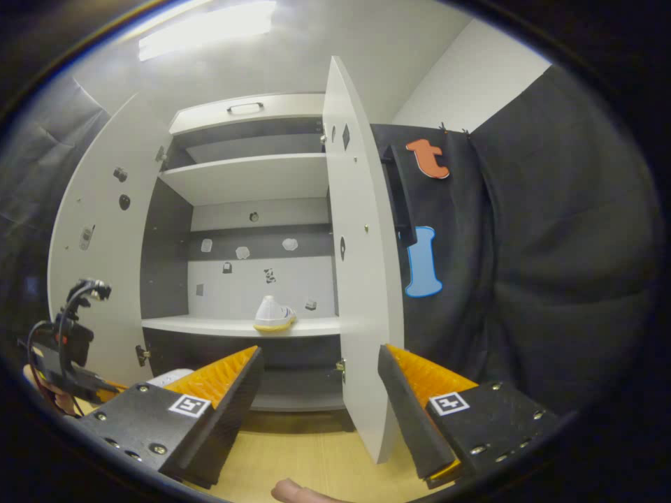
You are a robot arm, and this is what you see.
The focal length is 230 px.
How far is the point at column 319, row 386 from where the picture was taken in centimeters? Write numbers in words.
Answer: Forty-five centimetres.
please estimate depth for the point at column 393, row 323
Give it in centimeters. Write numbers in words.
Answer: Seventeen centimetres.
Looking at this photo, what's the depth of the point at column 133, row 256 in centimeters? Write numbers in words.
Answer: Thirty-five centimetres.
camera to the point at column 378, row 407 distance pls
Give it in centimeters. Write numbers in words.
Answer: Eighteen centimetres.
How far off is the point at column 378, row 407 from the point at column 205, row 372 in centimeters? Write numbers in words.
Answer: Nineteen centimetres.
From the camera's point of view, which is nearer: the point at column 205, row 372 or the point at column 249, row 242?
Answer: The point at column 205, row 372.
Give me the depth of the point at column 315, row 306. Give it in centimeters. Write numbers in words.
Answer: Seventy-one centimetres.
Estimate the distance that separates the point at column 319, row 386 and the point at column 393, row 323. Give it in centimeters. Write numbers in words.
Answer: Forty-two centimetres.
